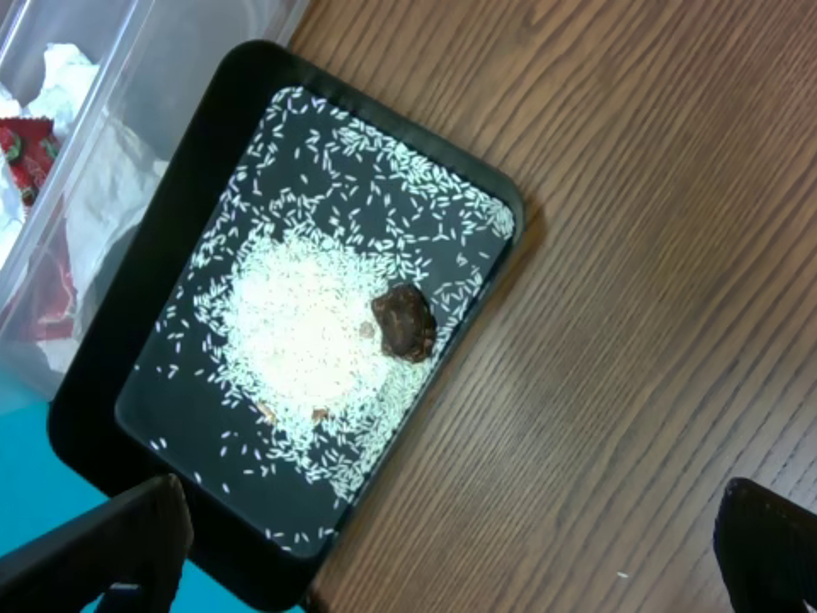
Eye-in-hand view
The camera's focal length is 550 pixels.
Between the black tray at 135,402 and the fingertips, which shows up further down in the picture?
the fingertips
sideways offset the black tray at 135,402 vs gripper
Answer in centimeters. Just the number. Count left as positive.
+20.6
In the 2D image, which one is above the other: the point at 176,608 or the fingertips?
the fingertips
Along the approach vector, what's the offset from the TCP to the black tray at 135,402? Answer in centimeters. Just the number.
22.5
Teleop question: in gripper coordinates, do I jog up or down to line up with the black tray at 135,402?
down
